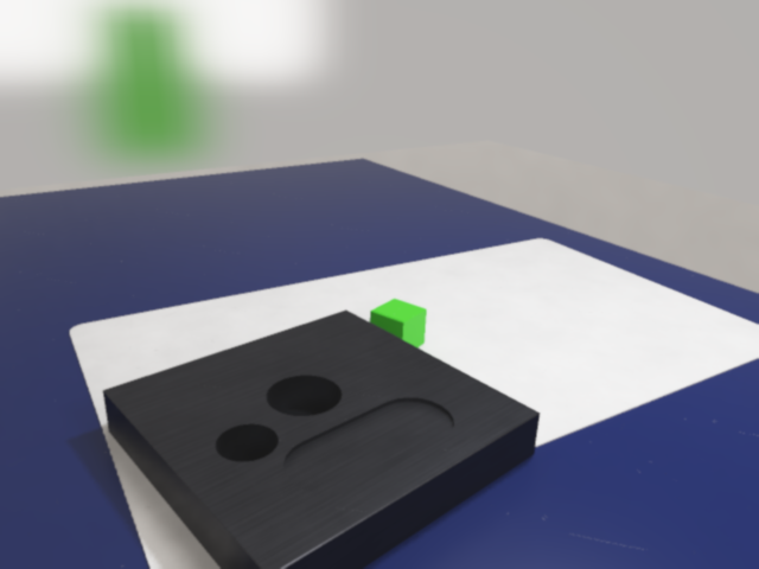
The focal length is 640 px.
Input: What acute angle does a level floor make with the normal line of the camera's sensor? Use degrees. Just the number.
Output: 23
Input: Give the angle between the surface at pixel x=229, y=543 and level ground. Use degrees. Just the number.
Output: 89
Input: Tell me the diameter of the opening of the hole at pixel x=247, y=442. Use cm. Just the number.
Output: 4
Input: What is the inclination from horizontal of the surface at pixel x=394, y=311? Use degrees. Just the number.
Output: 1
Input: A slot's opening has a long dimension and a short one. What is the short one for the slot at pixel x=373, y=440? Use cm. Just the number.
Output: 5
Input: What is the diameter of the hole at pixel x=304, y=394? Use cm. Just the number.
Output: 5
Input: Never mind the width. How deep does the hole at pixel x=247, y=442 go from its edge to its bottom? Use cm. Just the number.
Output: 2
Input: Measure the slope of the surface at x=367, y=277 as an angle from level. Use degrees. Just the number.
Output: 1
